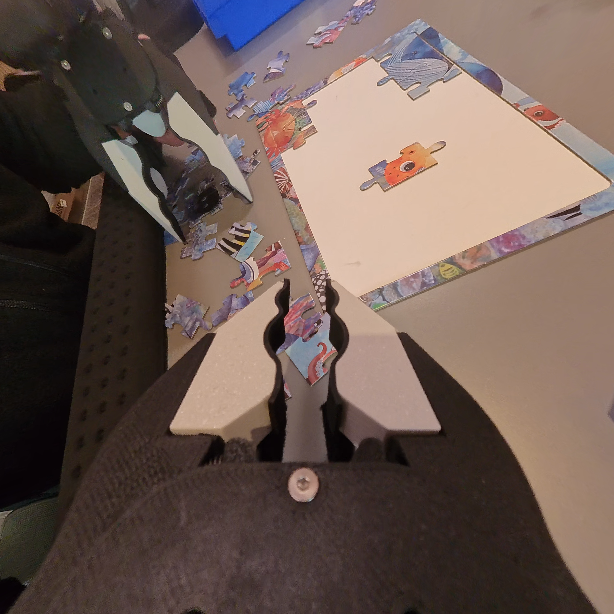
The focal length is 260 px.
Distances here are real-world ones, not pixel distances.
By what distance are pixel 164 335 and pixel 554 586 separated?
274 mm

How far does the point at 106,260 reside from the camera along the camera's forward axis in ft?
0.986

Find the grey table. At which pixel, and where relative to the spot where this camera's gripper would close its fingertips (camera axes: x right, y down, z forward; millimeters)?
[498, 365], offset (111, 49, -2)

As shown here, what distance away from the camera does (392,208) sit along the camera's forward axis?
214mm

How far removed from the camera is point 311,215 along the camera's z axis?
24.3 centimetres

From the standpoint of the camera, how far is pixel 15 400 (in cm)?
23.8

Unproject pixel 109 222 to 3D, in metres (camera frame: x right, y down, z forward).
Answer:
(-0.254, -0.109, 0.331)

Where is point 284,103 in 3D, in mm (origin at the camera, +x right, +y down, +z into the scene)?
(-29, -259, 327)

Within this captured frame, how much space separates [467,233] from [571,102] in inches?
5.14

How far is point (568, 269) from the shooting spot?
156 mm

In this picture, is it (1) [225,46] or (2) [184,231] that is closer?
(2) [184,231]

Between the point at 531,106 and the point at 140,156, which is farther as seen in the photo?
the point at 140,156

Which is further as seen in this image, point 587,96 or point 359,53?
point 359,53

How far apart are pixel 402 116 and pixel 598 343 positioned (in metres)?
0.239

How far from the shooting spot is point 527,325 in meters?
0.153

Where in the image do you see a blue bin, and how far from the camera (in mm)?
(246, 19), 402 mm

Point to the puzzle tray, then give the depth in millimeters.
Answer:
[432,212], 200 millimeters

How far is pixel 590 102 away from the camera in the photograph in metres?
0.188

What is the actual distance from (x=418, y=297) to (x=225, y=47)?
0.566m

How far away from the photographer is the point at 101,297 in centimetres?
27.8
